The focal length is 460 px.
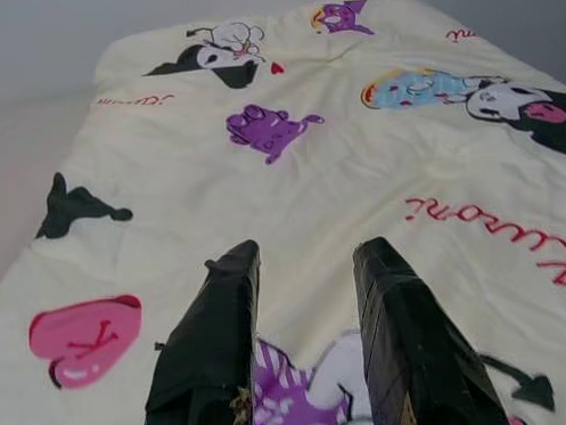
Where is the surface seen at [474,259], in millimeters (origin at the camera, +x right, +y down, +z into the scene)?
(127, 31, 315)

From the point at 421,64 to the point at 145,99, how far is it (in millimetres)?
383

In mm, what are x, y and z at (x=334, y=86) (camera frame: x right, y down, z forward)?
(66, -164, 600)

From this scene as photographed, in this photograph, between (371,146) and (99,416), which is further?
(371,146)

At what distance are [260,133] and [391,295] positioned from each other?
446 millimetres

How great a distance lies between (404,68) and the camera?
0.616 m

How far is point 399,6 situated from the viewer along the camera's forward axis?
0.798 meters

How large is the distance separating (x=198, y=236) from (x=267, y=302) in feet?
0.344

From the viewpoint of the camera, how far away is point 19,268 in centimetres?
36.9

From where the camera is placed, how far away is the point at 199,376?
64mm

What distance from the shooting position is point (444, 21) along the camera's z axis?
2.452 feet

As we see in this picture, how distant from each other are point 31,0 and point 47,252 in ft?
2.118

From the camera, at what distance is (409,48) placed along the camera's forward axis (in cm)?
68.4

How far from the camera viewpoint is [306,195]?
0.408 meters

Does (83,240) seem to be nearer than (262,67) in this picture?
Yes

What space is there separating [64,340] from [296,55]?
22.39 inches

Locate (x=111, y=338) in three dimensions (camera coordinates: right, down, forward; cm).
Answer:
(-10.8, 7.9, 28.6)

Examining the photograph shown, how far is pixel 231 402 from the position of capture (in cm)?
6.4

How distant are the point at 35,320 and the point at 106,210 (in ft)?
0.408

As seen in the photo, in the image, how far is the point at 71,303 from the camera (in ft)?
1.060

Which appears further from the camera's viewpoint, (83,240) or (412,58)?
(412,58)

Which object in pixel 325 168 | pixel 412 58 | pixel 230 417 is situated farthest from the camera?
pixel 412 58

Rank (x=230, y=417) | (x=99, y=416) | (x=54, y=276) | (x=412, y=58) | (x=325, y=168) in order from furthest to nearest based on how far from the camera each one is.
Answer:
(x=412, y=58) > (x=325, y=168) > (x=54, y=276) > (x=99, y=416) > (x=230, y=417)
